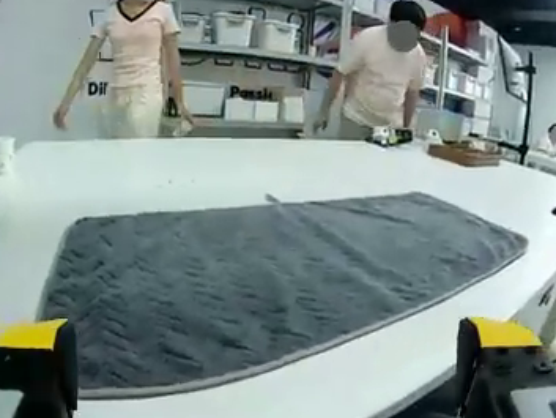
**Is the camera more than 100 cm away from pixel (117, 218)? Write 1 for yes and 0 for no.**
0

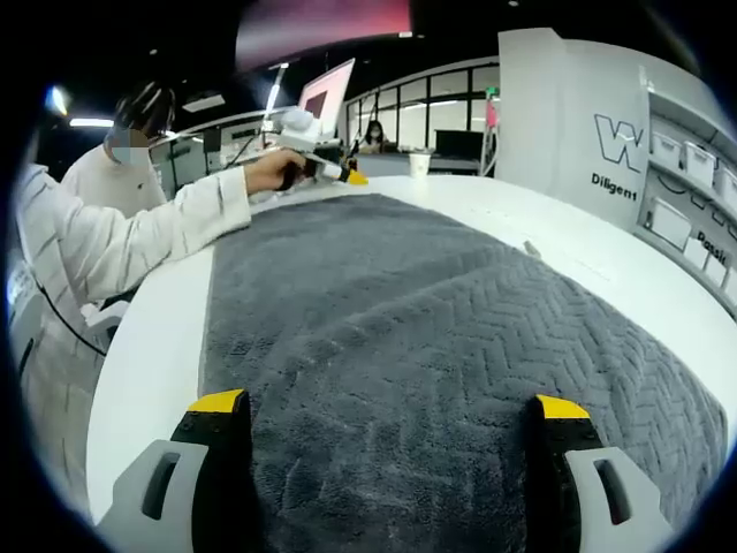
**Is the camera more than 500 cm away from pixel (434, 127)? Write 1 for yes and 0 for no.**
0

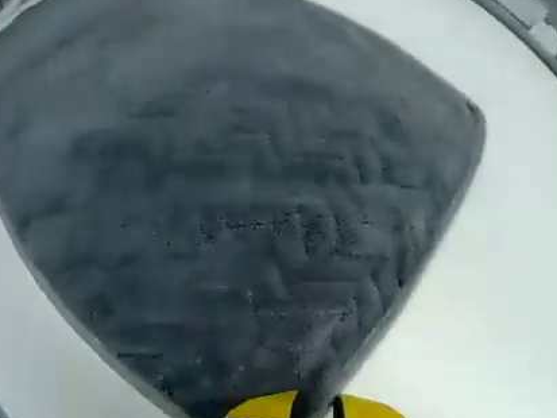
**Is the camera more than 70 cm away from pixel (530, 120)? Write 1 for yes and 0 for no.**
0

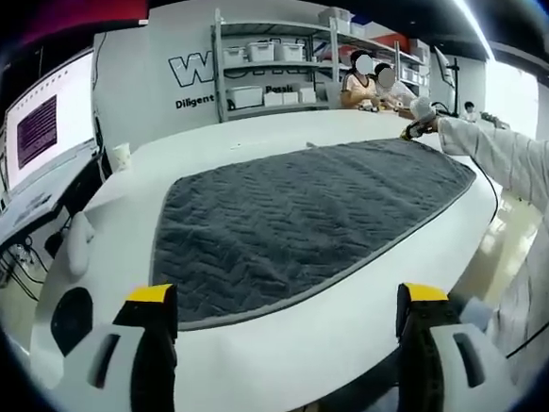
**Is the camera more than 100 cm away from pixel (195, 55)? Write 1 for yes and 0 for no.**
1

